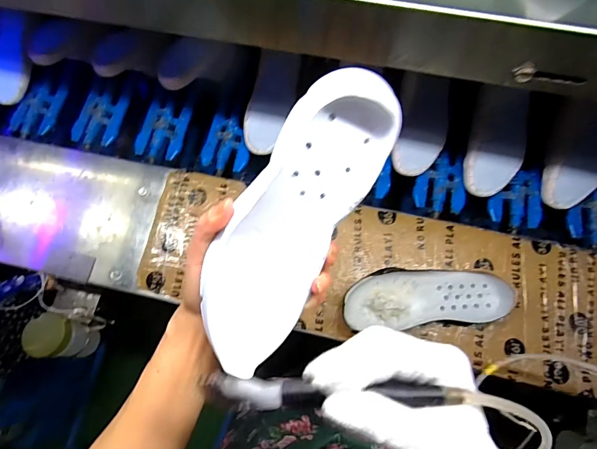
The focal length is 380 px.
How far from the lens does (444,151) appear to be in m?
0.696

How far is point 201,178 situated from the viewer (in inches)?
26.56

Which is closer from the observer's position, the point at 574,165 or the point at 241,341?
the point at 241,341

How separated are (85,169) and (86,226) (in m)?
0.118

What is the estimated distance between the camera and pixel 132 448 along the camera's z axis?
0.279 meters

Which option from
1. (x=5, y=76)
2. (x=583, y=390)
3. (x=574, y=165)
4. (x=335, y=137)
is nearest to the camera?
(x=335, y=137)

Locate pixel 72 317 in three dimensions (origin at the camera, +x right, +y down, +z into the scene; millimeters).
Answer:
(-390, 160, 643)

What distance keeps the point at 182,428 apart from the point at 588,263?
25.52 inches

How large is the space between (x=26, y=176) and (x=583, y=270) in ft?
3.233

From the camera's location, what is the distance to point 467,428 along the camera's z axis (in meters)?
0.229

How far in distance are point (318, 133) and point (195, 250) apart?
12.8 cm

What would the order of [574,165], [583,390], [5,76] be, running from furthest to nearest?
[5,76]
[574,165]
[583,390]

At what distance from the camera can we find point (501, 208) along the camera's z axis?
0.684 meters

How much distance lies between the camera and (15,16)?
28.80 inches

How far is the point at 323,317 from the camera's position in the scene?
0.613 meters

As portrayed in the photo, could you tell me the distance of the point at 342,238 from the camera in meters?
0.644

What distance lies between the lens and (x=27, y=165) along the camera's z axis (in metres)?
0.698

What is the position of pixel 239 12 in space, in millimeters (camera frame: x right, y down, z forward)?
(-110, -392, 688)

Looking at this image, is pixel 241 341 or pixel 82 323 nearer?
pixel 241 341

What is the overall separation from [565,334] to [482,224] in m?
0.325

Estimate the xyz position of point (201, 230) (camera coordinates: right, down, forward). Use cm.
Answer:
(-7.2, 0.4, 27.7)

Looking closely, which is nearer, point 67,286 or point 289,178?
point 289,178

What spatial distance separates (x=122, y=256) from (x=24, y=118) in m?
0.397
